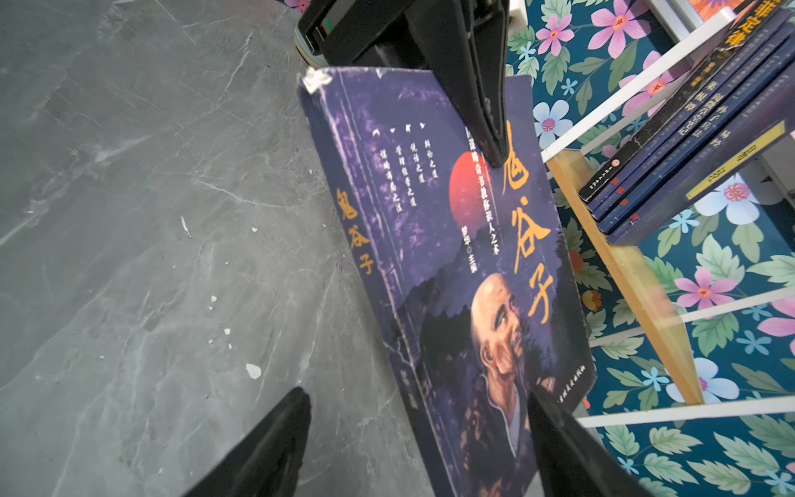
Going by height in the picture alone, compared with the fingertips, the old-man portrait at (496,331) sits higher.
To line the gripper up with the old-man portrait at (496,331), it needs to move 4.0 cm right.
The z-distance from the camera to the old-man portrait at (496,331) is 13.2 cm.
